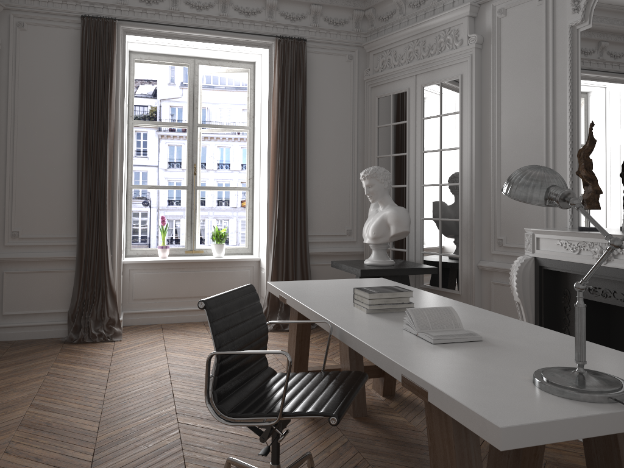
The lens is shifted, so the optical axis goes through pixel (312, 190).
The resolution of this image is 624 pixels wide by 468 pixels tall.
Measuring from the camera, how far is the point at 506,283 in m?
4.58

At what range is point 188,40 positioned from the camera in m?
5.64

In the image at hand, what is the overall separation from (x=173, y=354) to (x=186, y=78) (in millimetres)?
5661

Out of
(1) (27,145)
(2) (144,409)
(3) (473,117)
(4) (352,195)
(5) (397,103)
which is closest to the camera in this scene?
(2) (144,409)

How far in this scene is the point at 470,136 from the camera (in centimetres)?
485

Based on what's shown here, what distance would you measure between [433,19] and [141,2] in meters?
2.93

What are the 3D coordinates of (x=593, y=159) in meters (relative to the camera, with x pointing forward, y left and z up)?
(3.86, -2.02, 0.22)

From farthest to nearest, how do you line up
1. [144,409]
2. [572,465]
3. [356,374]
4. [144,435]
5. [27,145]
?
[27,145], [144,409], [144,435], [572,465], [356,374]

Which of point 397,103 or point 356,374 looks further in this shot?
point 397,103

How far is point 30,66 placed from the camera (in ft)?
17.0

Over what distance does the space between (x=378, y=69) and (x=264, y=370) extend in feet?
13.8

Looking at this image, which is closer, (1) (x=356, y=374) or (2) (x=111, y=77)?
(1) (x=356, y=374)

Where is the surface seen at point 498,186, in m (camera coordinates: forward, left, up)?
(4.68, -1.62, 0.03)

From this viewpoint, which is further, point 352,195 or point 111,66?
point 352,195

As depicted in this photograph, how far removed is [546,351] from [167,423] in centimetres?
221

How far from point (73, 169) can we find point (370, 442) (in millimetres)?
3868

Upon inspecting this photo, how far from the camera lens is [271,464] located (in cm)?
224

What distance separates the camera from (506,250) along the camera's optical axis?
181 inches

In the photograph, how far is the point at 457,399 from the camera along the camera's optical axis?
153 cm

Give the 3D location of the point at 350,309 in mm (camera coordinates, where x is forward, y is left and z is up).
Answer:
(2834, -204, -629)

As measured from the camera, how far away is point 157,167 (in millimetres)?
8922

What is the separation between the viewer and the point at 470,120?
15.9ft

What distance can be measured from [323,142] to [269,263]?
58.0 inches
